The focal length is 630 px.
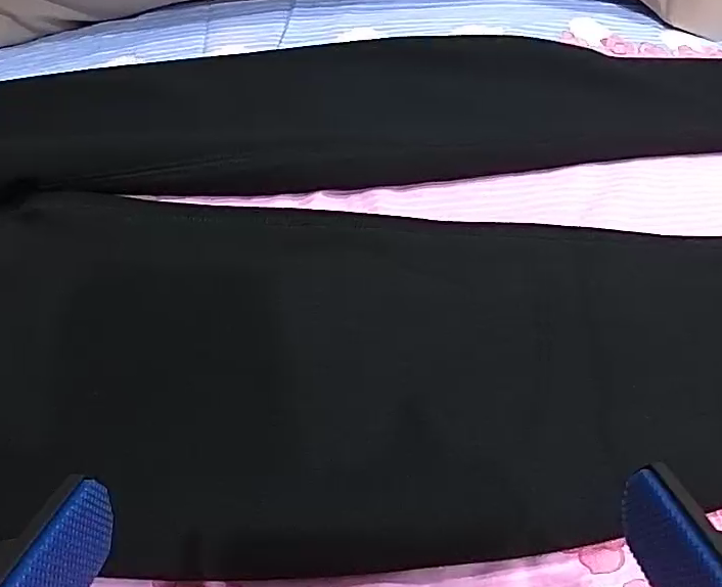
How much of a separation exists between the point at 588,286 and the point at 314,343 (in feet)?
0.538

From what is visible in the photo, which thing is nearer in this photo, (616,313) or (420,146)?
(616,313)

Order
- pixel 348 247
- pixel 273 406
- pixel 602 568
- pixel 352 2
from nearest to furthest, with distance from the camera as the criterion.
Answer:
pixel 602 568 → pixel 273 406 → pixel 348 247 → pixel 352 2

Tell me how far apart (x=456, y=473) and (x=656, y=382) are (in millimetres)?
124

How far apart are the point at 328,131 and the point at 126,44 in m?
0.285

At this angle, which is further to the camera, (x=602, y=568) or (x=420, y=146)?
(x=420, y=146)

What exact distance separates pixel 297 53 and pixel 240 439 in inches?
12.63

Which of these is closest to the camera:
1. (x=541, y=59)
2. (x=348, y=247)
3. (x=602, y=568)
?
(x=602, y=568)

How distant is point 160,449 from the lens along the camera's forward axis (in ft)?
0.946

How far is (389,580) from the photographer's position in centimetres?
25.8

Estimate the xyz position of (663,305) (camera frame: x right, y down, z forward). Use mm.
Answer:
(181, 7, 346)

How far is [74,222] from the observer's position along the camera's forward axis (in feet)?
1.226

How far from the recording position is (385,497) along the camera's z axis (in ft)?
0.917

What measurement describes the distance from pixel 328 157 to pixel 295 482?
0.705 ft

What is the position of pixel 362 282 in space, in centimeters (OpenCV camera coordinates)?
(0.1, -0.6, 35.6)

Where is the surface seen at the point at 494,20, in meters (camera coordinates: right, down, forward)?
(0.135, -0.277, 0.585)

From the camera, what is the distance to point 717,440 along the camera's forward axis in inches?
11.35

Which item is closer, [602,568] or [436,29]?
[602,568]

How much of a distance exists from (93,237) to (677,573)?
1.195 ft

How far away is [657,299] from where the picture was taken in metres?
0.348

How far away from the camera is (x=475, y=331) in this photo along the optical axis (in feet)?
1.103

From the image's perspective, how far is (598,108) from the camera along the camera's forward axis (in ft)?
1.478

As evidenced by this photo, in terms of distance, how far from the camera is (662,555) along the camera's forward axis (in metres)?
0.098
